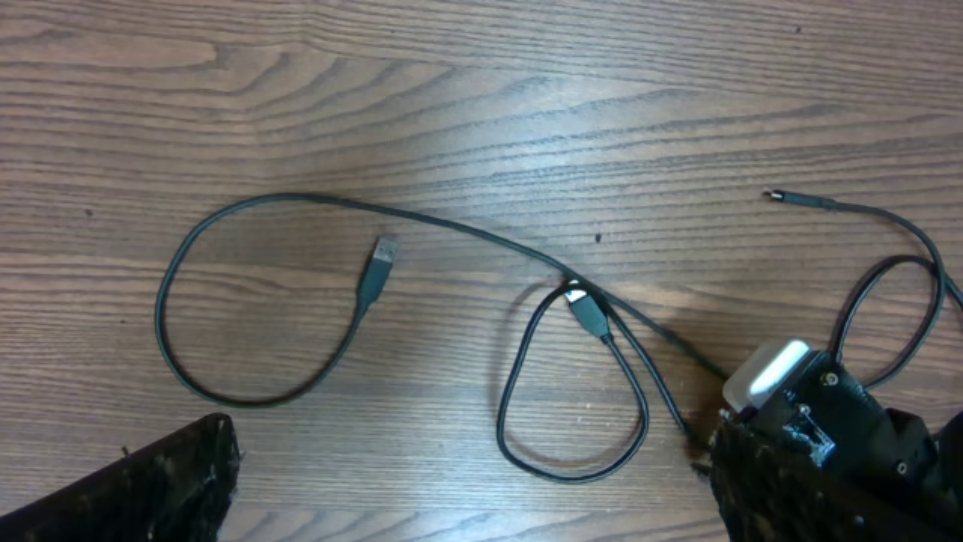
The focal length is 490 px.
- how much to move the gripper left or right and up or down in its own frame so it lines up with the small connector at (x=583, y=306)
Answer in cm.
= right 6.2, down 8.1
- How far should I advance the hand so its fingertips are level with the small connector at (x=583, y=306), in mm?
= 193
